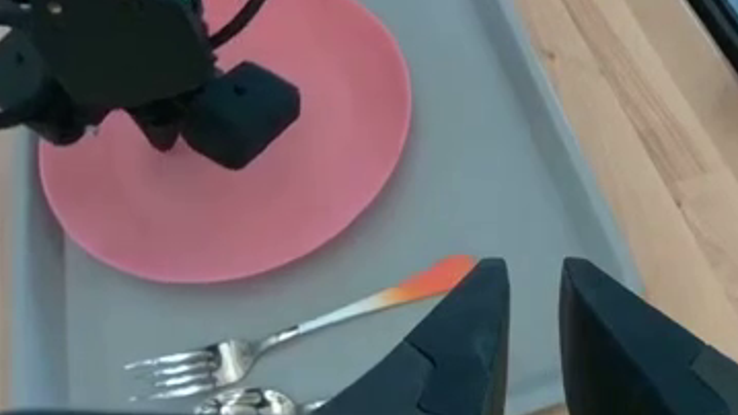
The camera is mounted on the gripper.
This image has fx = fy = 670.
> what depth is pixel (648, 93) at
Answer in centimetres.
Roughly 46.0 cm.
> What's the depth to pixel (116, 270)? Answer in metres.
Roughly 0.449 m.
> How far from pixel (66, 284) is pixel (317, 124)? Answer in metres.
Roughly 0.185 m.
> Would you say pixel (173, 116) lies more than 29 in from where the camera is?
No.
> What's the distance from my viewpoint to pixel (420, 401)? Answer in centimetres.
Roughly 6.1 cm.
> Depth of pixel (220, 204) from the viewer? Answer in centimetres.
Roughly 44.9 cm.
